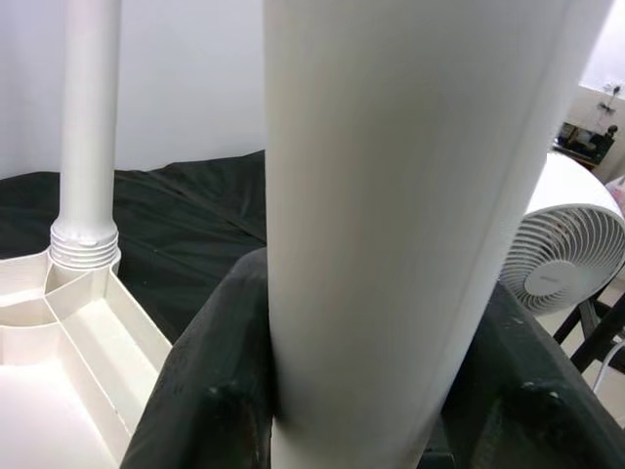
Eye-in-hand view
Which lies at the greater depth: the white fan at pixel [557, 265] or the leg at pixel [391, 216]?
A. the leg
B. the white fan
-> B. the white fan
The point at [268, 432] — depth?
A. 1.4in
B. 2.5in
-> B. 2.5in
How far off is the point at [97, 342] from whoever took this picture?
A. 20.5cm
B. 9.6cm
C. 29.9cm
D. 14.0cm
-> C. 29.9cm
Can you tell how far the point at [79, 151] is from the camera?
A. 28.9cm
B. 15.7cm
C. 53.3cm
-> A. 28.9cm
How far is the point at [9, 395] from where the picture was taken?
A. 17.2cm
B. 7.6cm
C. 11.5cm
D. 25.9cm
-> D. 25.9cm
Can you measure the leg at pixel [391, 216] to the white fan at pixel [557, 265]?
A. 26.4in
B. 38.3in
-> A. 26.4in
